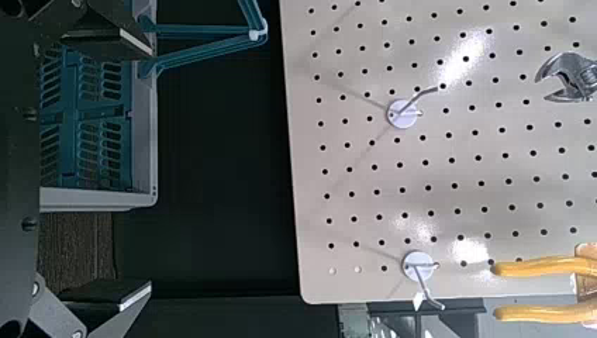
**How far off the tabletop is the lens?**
The lens's height over the tabletop is 15.2 inches.

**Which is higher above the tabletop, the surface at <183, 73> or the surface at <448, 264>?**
The one that's higher is the surface at <448, 264>.

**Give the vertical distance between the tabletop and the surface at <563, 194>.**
Relative to the tabletop, the height of the surface at <563, 194> is 1.0 inches.

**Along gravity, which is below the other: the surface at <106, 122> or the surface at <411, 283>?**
The one that's lower is the surface at <411, 283>.

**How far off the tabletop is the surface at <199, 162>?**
Relative to the tabletop, the height of the surface at <199, 162> is 0.0 inches.

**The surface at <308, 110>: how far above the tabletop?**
The surface at <308, 110> is 0.8 inches above the tabletop.

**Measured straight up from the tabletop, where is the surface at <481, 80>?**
Relative to the tabletop, the height of the surface at <481, 80> is 0.9 inches.

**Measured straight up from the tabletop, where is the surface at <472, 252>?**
Measured up from the tabletop, the surface at <472, 252> is at 1.0 inches.

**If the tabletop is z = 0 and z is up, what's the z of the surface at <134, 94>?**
The surface at <134, 94> is 5.3 inches above the tabletop.

